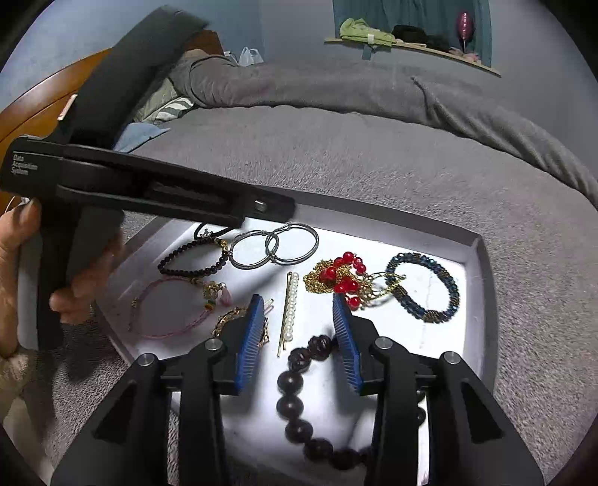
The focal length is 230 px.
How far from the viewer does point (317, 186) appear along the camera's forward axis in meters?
0.277

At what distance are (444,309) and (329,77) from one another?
715 mm

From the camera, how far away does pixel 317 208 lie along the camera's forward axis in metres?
0.208

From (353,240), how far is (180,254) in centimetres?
17.1

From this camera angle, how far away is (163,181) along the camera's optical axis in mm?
70

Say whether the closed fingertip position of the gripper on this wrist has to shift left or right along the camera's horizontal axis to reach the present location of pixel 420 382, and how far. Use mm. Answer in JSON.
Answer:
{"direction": "right", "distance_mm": 41}

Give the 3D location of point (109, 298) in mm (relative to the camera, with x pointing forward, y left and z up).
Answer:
(167, 184, -52)

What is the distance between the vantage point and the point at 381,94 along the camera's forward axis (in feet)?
1.607

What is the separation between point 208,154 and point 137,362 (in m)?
0.422

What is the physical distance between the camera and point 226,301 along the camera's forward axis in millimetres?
167

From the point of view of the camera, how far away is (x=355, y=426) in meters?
0.095

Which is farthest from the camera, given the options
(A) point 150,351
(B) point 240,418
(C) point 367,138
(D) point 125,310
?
(C) point 367,138

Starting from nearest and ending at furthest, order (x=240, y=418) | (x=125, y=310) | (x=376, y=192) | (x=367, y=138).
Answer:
(x=240, y=418)
(x=125, y=310)
(x=376, y=192)
(x=367, y=138)

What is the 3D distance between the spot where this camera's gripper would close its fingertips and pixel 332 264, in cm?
5.9

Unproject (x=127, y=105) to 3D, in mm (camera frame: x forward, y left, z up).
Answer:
(62, 69, 57)

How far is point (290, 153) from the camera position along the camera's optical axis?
360 millimetres

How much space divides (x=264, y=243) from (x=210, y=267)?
55 mm

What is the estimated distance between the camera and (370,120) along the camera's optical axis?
480 millimetres

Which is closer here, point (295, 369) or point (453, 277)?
point (295, 369)

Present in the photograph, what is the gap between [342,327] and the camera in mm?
94

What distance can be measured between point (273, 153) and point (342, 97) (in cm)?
35.1

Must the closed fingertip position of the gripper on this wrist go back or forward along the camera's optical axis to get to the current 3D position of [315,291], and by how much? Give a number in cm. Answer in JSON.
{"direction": "forward", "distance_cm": 3.8}

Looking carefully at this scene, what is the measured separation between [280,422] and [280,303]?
0.279 ft

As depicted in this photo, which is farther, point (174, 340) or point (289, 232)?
point (289, 232)

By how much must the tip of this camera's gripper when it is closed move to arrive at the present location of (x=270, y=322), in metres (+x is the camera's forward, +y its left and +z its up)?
(0.024, 0.019, -0.016)

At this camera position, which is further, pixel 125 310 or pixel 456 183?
pixel 456 183

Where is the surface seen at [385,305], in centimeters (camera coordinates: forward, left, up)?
(15.0, -6.3, -4.2)
